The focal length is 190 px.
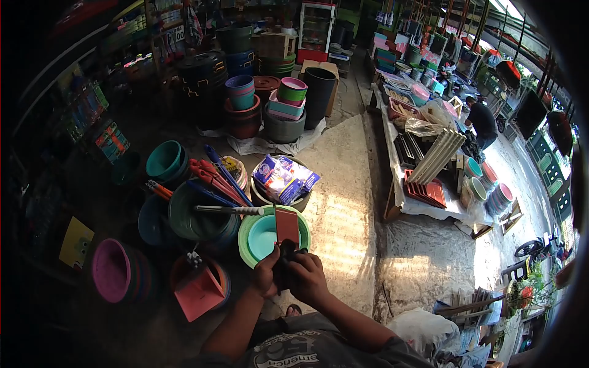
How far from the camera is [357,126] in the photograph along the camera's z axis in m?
2.168

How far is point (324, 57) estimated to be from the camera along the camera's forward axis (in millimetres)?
2639

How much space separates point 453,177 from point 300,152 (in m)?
1.470

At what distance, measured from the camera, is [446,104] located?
1.819 m

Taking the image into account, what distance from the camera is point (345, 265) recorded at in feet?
4.264

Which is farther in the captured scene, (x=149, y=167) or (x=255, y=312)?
(x=149, y=167)

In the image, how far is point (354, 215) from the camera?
151.0cm

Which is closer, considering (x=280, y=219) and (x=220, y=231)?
(x=280, y=219)

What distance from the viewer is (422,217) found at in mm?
1485

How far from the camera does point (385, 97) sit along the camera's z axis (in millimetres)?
1813

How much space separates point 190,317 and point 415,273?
163.8cm

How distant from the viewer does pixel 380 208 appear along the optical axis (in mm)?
1568

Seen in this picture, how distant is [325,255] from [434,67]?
356.1 centimetres

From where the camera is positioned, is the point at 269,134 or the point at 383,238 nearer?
the point at 383,238

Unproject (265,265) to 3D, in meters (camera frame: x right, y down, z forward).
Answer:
(-0.061, 0.159, 0.353)

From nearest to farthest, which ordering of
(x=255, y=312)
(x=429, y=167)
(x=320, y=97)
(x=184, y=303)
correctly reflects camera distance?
(x=255, y=312), (x=184, y=303), (x=429, y=167), (x=320, y=97)

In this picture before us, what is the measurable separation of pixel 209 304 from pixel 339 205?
122.8 centimetres

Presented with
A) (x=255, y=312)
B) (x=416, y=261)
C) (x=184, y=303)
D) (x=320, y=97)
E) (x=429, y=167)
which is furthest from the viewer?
(x=320, y=97)

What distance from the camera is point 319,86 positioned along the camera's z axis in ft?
5.192

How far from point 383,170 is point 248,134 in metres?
1.401

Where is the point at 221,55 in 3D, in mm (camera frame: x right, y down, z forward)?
(-709, -1243, 1379)

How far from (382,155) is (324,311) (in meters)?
1.841

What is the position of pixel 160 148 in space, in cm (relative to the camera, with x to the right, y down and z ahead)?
(-101.3, -28.2, 112.7)
